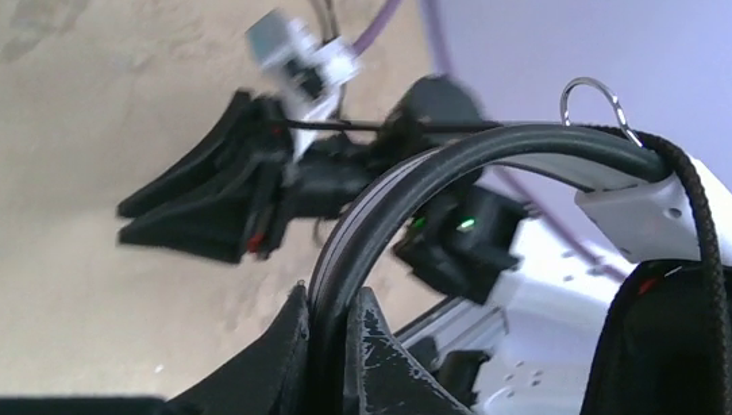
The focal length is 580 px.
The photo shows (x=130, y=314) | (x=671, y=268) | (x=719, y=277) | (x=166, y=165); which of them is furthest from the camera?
(x=166, y=165)

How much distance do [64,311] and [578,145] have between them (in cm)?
41.9

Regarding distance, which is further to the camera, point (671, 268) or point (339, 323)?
point (671, 268)

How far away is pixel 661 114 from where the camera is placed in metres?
0.722

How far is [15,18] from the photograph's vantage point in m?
0.434

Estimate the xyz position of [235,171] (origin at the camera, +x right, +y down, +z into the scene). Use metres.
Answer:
(-0.079, -0.022, 0.354)

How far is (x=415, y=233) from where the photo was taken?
0.405m

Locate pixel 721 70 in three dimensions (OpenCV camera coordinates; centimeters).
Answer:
(41.8, -16.0, 67.0)

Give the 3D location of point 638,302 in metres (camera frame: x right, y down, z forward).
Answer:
(0.085, 0.029, 0.180)

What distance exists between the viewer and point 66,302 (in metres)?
0.444

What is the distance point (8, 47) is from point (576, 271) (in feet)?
1.461

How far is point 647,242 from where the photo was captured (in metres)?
0.168

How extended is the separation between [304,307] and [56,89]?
0.414m

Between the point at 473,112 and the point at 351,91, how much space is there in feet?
1.224

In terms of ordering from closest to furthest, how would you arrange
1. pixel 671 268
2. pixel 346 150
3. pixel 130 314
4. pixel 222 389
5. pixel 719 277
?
pixel 222 389
pixel 719 277
pixel 671 268
pixel 346 150
pixel 130 314

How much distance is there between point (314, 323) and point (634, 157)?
95mm

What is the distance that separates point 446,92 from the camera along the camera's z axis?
14.35 inches

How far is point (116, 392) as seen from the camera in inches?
18.36

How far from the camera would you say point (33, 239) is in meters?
0.430

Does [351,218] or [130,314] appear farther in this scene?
[130,314]

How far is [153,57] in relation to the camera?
519 mm

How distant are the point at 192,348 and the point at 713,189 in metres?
0.463

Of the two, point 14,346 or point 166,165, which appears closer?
point 14,346
